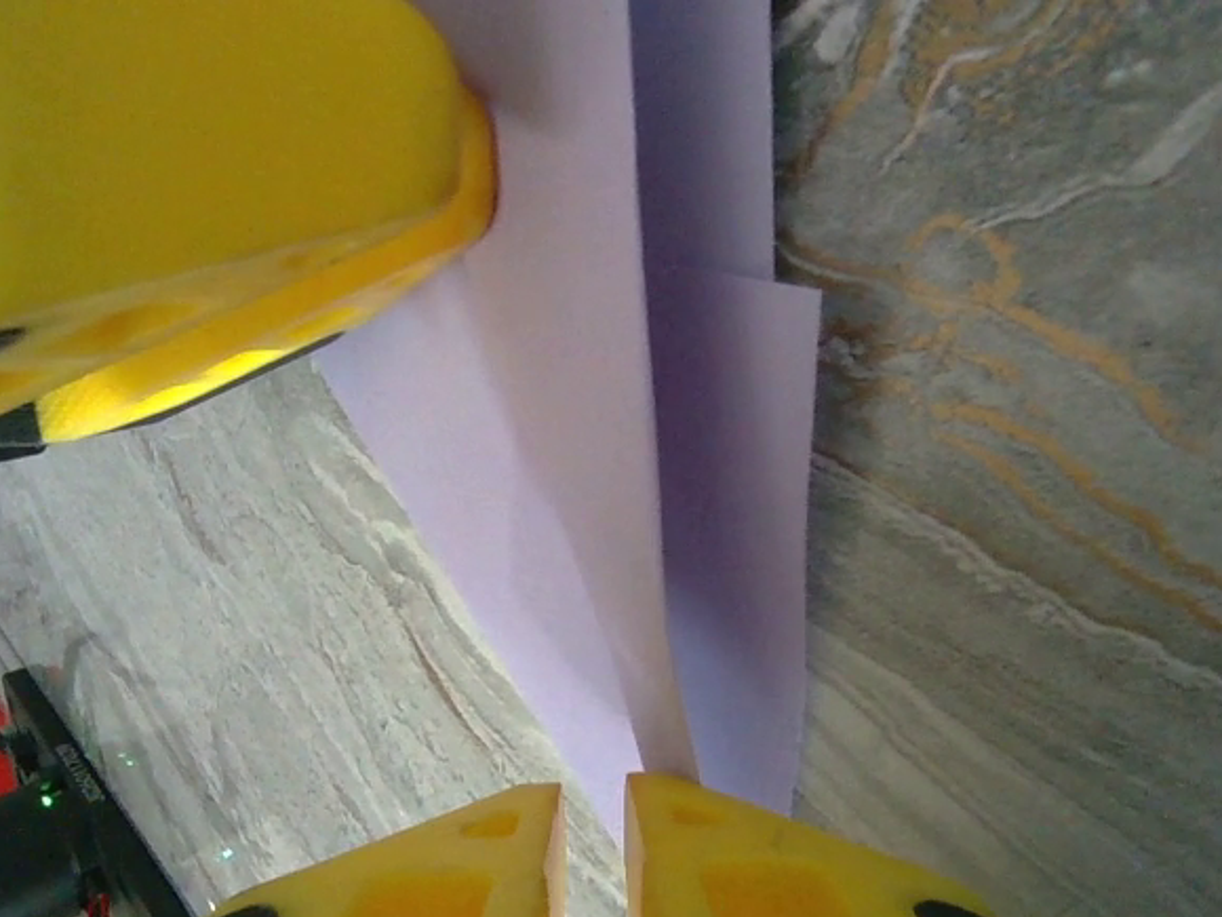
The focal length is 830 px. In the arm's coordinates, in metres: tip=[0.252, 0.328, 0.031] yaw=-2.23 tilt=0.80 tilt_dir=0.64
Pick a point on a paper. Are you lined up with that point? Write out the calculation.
Paper: at (498, 399)
Where the gripper would land, going straight down: (654, 782)
Offset right in the picture ≈ -0.025 m
Offset up in the picture ≈ 0.045 m
Picture right, in the arm's axes = (cos(yaw), sin(yaw)) = (cos(-2.23), sin(-2.23)) = (-0.612, -0.790)
Picture up, in the arm's axes = (-sin(yaw), cos(yaw)) = (0.790, -0.612)
Move = offset right × picture right + offset up × picture up = -0.025 × (-0.612, -0.790) + 0.045 × (0.790, -0.612) = (0.051, -0.008) m
Target = tip + move = (0.252, 0.328) + (0.051, -0.008) = (0.303, 0.320) m
Length of the move = √(0.051² + (-0.008)²) = 0.052 m
Lined up (within 0.02 m)? 0.052 ≥ 0.02, so no
